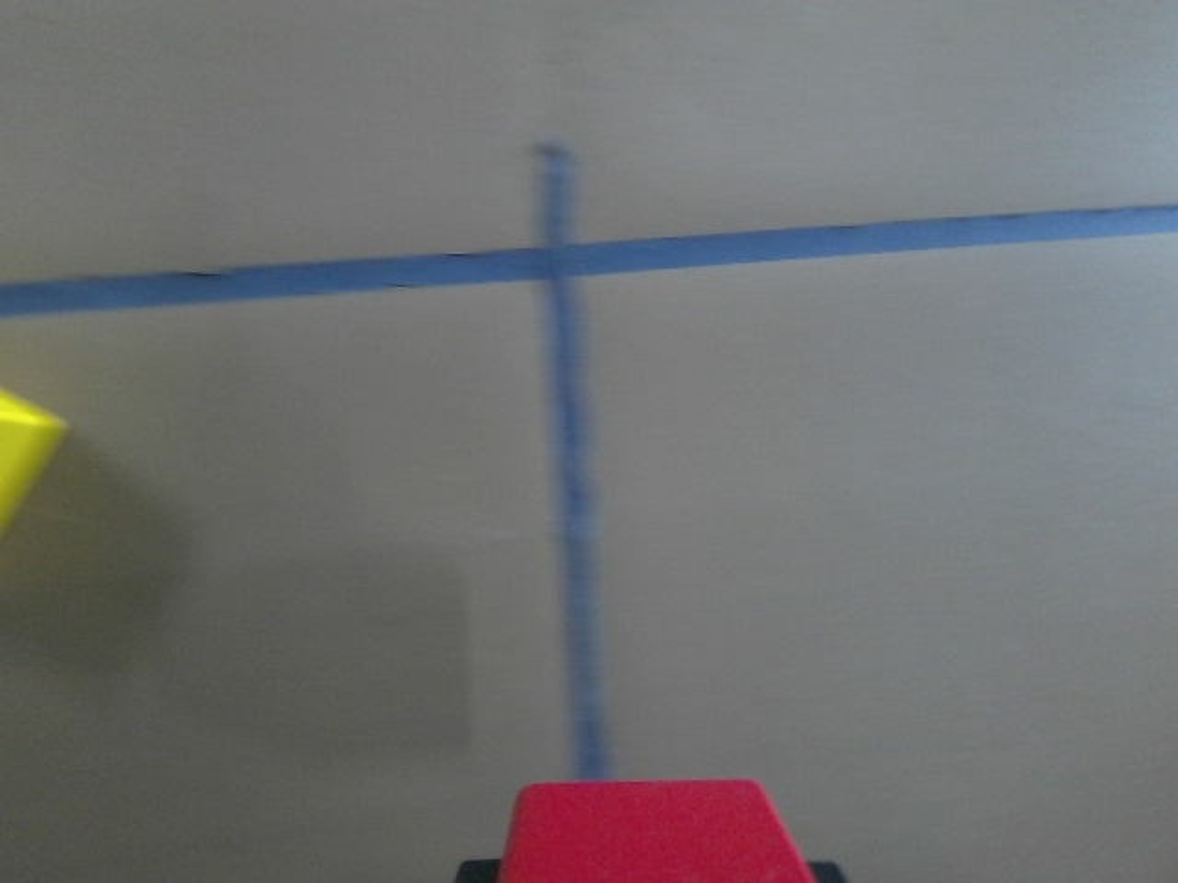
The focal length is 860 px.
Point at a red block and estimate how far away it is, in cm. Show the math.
Position in the image: (578, 832)
Endpoints: (510, 831), (786, 831)
Apparent size = 786 − 510 = 276 px
True size ≈ 4.8 cm
Depth = focal length × true size / apparent size = 860 × 4.8 / 276 = 15.0 cm
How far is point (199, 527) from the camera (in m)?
0.241
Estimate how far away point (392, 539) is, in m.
0.249
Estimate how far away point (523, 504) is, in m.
0.256
